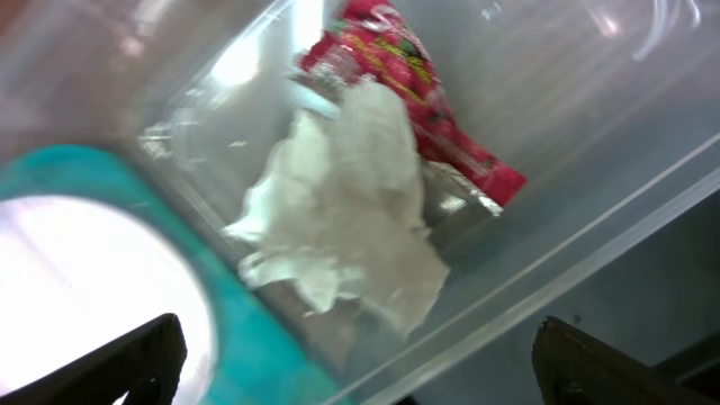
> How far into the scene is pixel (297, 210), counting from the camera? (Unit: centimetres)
20.7 cm
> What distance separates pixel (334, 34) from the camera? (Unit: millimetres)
197 mm
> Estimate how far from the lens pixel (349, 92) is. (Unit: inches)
7.3 in
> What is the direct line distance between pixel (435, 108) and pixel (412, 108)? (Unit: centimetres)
1.4 cm
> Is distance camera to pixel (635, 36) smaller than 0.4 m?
Yes
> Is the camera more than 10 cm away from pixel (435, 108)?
Yes
